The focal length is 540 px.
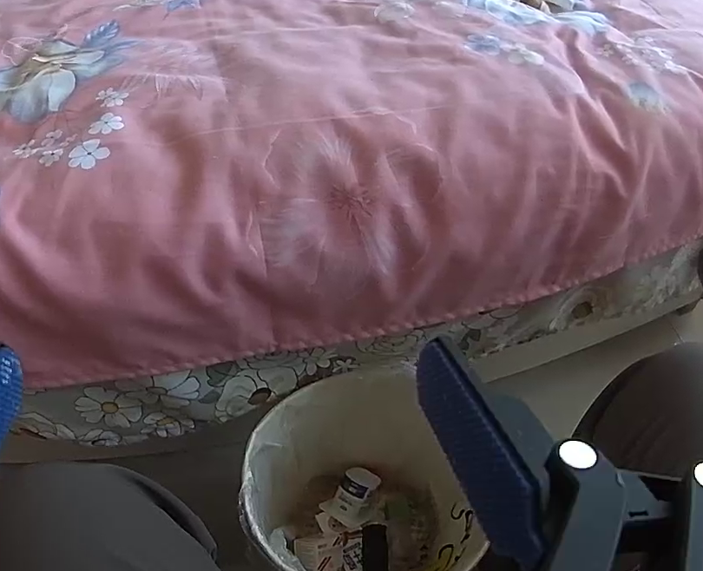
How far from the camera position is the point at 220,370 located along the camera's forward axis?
467 mm

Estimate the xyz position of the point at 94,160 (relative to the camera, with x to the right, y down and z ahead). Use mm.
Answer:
(-194, -93, 361)

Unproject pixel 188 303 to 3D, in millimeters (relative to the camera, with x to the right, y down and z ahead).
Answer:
(-116, 14, 372)

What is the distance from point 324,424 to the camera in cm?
59.8

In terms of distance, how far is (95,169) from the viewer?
1.171ft

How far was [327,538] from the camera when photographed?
63.2cm

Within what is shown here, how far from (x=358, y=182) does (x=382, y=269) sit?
69 millimetres

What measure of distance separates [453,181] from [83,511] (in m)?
0.344

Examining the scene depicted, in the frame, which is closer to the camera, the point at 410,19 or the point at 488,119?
the point at 488,119

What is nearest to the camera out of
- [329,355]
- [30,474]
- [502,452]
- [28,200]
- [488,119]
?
[502,452]

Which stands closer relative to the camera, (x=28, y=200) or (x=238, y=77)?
(x=28, y=200)

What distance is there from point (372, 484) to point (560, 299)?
1.110 ft

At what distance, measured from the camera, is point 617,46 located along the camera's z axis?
0.518 meters

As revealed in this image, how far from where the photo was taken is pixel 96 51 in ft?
1.649

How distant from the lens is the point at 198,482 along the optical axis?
29.67 inches

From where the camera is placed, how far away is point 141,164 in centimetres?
36.5

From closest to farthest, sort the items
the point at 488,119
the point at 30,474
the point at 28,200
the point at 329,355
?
the point at 30,474 < the point at 28,200 < the point at 488,119 < the point at 329,355

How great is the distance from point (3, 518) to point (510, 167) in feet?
1.436

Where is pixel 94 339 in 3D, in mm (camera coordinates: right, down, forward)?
(-189, 45, 365)

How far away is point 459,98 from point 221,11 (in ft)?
1.108

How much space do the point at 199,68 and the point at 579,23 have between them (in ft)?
1.490

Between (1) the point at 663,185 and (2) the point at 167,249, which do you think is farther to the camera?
(1) the point at 663,185

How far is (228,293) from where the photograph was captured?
380 mm
